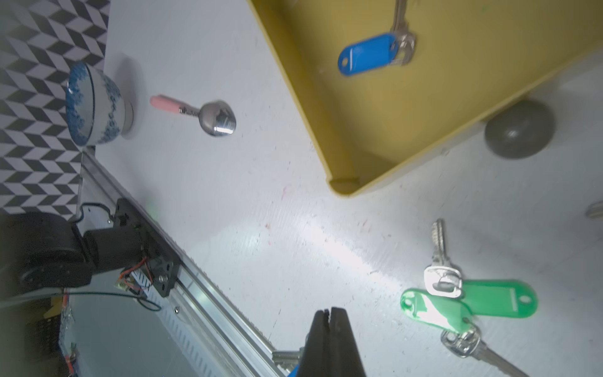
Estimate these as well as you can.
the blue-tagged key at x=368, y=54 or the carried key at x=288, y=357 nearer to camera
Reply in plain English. The blue-tagged key is the nearer one.
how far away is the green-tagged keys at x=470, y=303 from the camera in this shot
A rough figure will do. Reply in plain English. About 15 centimeters from the camera.
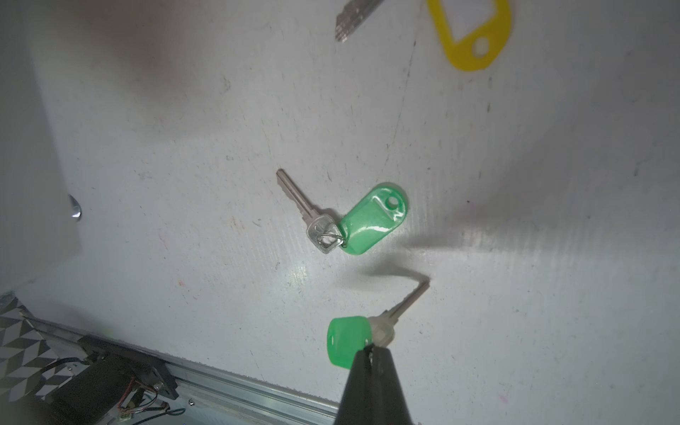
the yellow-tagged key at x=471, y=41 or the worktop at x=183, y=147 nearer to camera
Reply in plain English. The yellow-tagged key is the nearer one.
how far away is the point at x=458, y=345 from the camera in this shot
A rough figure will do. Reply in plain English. About 15 centimeters from the camera.
